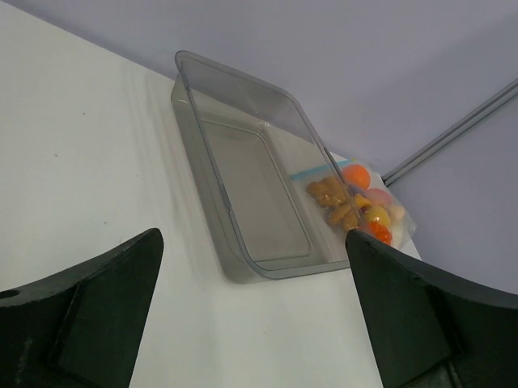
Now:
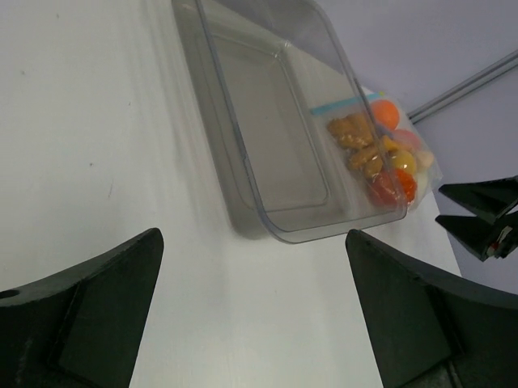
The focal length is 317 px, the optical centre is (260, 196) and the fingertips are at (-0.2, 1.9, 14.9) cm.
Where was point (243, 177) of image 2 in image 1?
[229, 226]
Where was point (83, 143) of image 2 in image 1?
[99, 206]
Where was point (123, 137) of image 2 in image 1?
[130, 201]
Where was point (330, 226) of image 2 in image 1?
[313, 266]
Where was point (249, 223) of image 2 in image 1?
[238, 270]
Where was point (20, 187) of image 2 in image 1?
[47, 240]
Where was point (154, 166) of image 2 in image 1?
[156, 223]
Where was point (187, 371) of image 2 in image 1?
out of view
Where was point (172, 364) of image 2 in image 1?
out of view
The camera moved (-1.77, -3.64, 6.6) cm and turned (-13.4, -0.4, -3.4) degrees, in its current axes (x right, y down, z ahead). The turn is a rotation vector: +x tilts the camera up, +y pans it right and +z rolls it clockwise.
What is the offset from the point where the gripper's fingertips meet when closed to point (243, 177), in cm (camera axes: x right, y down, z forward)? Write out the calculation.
Match in image 1: (229, 226)
Lens distortion: small
Without the rotation = (229, 226) rotated by (13.4, 0.4, 3.4) degrees = (232, 150)
Parallax in y = 150 - 177 = -27 px
Pixels from centre = 150 - 196 = -46 px
Depth = (focal length * move down - pixels from centre * move ahead) / parallax = (317 * (-3.64) - (-46) * 6.6) / (-27) = (-1153.88 - (-303.6)) / (-27) = -850.28 / (-27) = 31.5 cm
Right of the camera = (x - centre x) * depth / focal length = (243 - 260) * 31.5 / 317 = -1.7 cm
Down from the camera = (y - centre y) * depth / focal length = (177 - 196) * 31.5 / 317 = -1.9 cm
From the fingertips = (right, down, depth) - fingertips = (-1.7, -1.9, 31.5) - (-0.2, 1.9, 14.9) = (-1.5, -3.8, 16.6) cm
If I closed now, would that point be between the fingertips? no
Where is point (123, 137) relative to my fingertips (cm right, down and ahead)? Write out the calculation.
Match in image 1: (130, 201)
Lens distortion: small
Without the rotation = (130, 201) rotated by (13.4, 0.4, 3.4) degrees = (131, 118)
Parallax in y = 118 - 137 = -19 px
Pixels from centre = 118 - 196 = -78 px
Depth = (focal length * move down - pixels from centre * move ahead) / parallax = (317 * (-3.64) - (-78) * 6.6) / (-19) = (-1153.88 - (-514.8)) / (-19) = -639.08 / (-19) = 33.6 cm
Right of the camera = (x - centre x) * depth / focal length = (123 - 260) * 33.6 / 317 = -14.5 cm
Down from the camera = (y - centre y) * depth / focal length = (137 - 196) * 33.6 / 317 = -6.3 cm
From the fingertips = (right, down, depth) - fingertips = (-14.5, -6.3, 33.6) - (-0.2, 1.9, 14.9) = (-14.3, -8.2, 18.7) cm
If I closed now, would that point be between the fingertips? no
